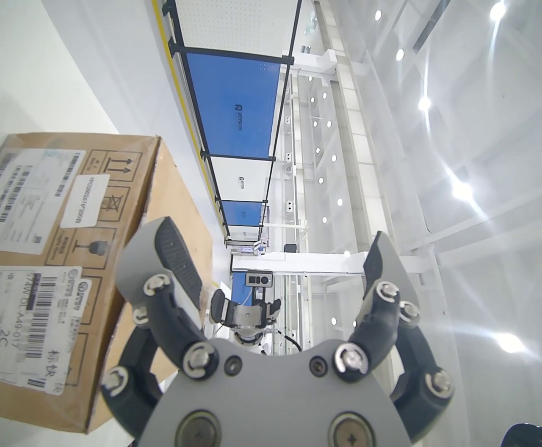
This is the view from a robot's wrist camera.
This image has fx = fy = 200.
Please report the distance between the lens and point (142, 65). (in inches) The depth is 56.8in.
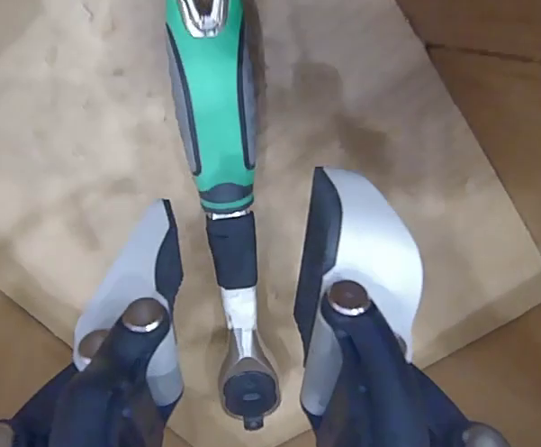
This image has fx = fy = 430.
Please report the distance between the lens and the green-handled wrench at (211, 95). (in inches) The depth is 5.5in.
